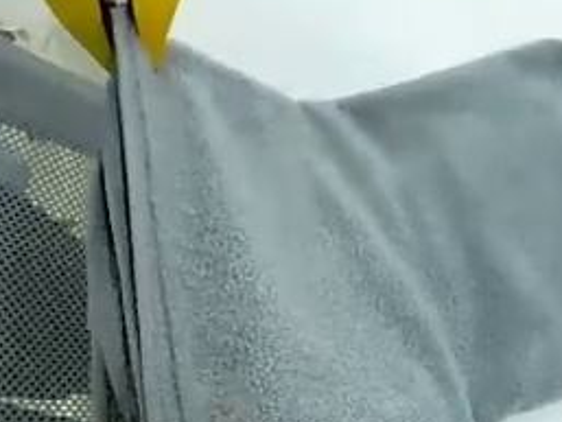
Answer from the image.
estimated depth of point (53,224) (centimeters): 21.3
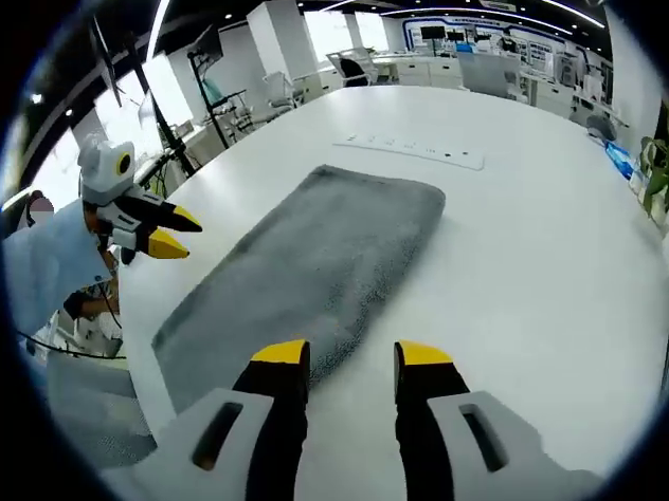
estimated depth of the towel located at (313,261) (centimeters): 21.8
